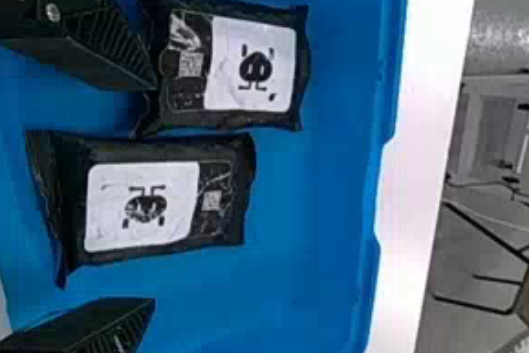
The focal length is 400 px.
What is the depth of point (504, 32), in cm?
180.5
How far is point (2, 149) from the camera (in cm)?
20.7
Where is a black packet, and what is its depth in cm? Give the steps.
Position in the image: (143, 198)
Edges: (44, 209), (246, 209)
Size in pixels = 246 - 44 = 202 px
Physical size ≈ 12.4 cm
Distance from the camera = focal length · physical size / size in pixels = 400 · 12.4 / 202 = 24.6 cm
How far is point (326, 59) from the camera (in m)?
0.292
